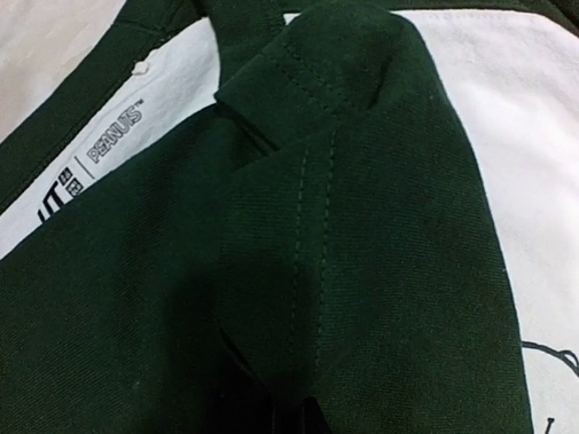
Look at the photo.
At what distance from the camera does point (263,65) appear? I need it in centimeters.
10.8
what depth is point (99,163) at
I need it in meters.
0.112
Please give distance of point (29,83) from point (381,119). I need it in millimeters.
133
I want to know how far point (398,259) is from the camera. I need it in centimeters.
9.6
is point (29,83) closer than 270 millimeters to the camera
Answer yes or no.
yes
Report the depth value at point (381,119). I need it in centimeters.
10.0
